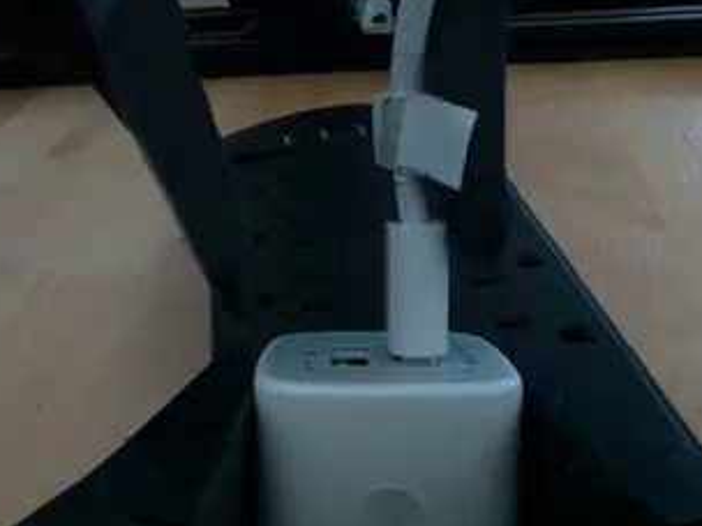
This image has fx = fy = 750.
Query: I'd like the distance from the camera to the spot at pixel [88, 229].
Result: 25.5 centimetres.
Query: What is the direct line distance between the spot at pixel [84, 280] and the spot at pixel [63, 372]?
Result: 4.3 centimetres.
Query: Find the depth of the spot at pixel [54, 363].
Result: 19.9 centimetres.
